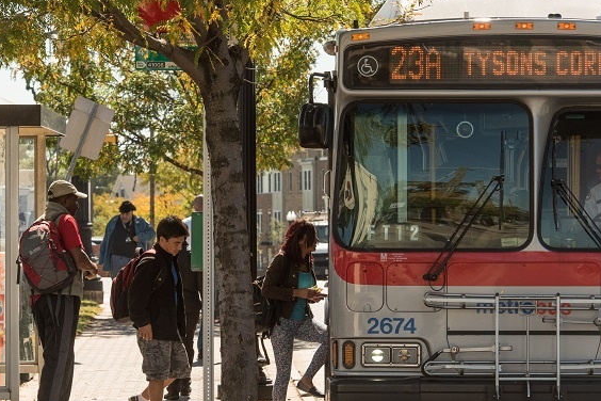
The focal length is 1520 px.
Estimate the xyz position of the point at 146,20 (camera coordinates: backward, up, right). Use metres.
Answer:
(-11.31, 1.33, -1.14)

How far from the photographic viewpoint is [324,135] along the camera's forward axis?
32.8ft

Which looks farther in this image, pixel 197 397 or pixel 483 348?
pixel 197 397

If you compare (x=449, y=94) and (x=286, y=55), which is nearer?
(x=449, y=94)

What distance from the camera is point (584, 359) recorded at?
31.9 feet

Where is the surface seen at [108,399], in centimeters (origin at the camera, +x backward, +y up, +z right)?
(-1385, -181, -175)

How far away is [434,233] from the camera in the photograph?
990 centimetres

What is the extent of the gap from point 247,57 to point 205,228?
195 cm

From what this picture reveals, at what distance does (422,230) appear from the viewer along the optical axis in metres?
9.91

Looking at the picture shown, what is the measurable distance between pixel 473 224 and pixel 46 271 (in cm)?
319

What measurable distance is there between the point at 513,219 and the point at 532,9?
2225 mm

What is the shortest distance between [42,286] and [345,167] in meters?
2.52

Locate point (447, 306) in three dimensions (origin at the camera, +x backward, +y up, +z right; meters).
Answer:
(-9.75, -0.68, 0.94)

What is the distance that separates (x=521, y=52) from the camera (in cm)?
1004

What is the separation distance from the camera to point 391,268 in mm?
9840

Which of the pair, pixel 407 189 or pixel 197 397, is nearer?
pixel 407 189

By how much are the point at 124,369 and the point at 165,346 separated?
19.3 feet

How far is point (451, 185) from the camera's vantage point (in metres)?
9.89

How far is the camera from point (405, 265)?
9.83 meters

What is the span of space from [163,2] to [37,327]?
2664 mm

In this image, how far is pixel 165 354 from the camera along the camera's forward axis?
11257 millimetres
